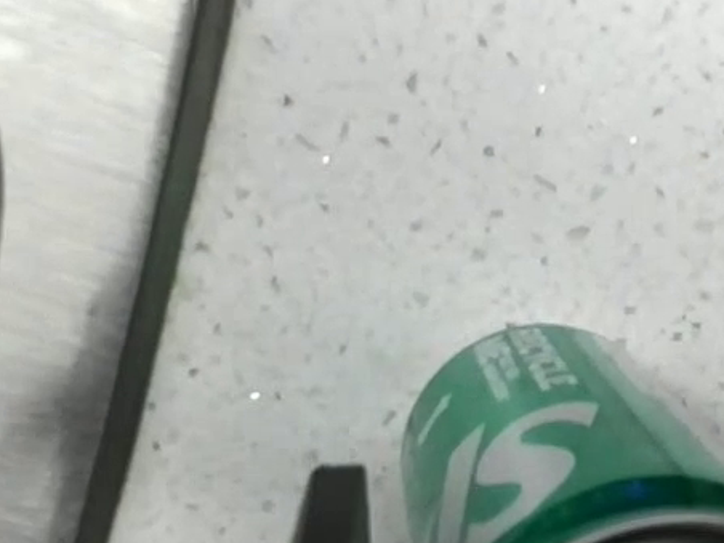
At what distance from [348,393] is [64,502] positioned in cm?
6.3

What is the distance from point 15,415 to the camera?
0.793 ft

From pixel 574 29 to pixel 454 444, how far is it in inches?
3.50

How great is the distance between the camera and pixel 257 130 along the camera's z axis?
240 mm

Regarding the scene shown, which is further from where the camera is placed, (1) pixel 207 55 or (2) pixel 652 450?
(1) pixel 207 55

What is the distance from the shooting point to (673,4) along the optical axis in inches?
9.36

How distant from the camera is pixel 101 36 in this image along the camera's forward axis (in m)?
0.231

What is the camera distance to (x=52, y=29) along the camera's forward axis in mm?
231

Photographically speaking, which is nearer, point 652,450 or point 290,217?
point 652,450

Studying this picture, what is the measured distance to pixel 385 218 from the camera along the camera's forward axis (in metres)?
0.245

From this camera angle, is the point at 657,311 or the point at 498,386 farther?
the point at 657,311

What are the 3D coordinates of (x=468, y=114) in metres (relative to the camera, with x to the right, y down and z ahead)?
(0.022, -0.031, 0.241)

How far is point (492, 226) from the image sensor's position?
246mm

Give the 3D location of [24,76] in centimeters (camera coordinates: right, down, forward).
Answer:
(-6.3, -3.6, 23.2)

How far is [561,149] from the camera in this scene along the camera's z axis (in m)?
0.243
